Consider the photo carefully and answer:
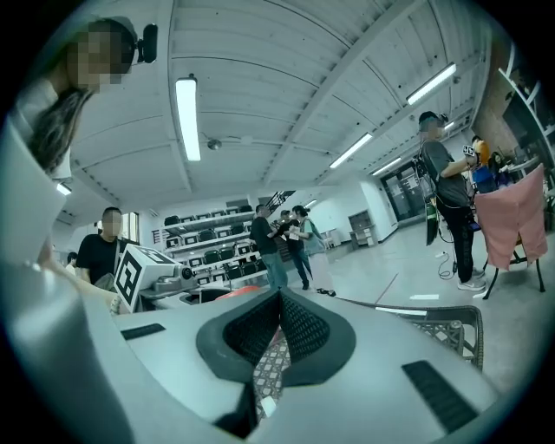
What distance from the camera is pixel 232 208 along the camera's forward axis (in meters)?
2.820

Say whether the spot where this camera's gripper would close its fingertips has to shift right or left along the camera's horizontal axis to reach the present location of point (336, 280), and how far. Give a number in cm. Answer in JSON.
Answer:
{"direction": "right", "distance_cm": 118.5}

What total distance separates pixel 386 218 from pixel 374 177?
203.1 cm

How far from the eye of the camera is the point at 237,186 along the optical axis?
3.384 metres

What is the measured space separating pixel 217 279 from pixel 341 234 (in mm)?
4851

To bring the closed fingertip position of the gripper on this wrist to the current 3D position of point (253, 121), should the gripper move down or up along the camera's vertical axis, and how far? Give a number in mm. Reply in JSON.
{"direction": "up", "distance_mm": 1699}

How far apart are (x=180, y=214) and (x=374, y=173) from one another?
7820 mm

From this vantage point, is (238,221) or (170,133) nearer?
(170,133)

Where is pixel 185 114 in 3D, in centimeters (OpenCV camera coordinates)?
(-106.3, -120.4, 102.2)

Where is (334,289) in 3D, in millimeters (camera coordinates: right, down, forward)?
(982, 1216, 2134)

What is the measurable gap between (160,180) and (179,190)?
0.570 meters

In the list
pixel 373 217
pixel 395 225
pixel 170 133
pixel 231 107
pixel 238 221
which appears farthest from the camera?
pixel 395 225

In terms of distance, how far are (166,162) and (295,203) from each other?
179.98 inches

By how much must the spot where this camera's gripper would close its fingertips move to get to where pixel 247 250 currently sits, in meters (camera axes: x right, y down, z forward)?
(-0.684, 0.537, 2.588)

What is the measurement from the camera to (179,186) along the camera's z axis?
264.5 cm

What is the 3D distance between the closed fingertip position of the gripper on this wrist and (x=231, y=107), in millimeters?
2280

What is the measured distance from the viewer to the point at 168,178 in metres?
2.256

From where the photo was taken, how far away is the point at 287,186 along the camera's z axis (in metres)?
4.052

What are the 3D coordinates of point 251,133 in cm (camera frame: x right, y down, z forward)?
(-50.6, -158.2, 205.8)

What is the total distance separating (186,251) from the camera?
2.274 meters

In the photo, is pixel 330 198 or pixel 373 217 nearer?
pixel 373 217

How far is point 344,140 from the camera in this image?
9.128 feet

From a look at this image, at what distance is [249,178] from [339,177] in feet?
11.737

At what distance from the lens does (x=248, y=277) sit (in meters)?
2.504

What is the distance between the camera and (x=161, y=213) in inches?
182.97

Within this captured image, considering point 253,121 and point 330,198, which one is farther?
point 330,198

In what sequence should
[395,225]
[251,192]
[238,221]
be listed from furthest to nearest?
1. [395,225]
2. [251,192]
3. [238,221]
